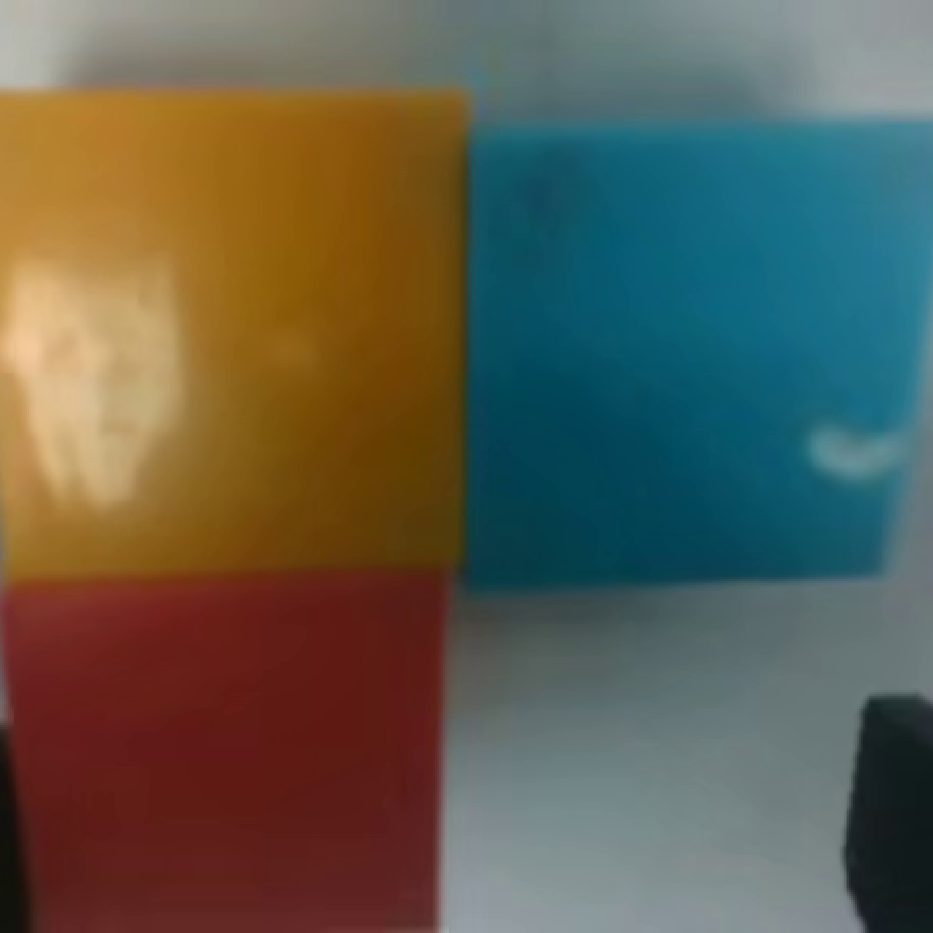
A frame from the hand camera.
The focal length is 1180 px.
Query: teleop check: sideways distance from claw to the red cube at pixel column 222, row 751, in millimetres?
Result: 18 millimetres to the left
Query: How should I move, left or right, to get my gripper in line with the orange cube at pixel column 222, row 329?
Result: left
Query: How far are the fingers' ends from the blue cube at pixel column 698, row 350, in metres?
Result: 0.05 metres
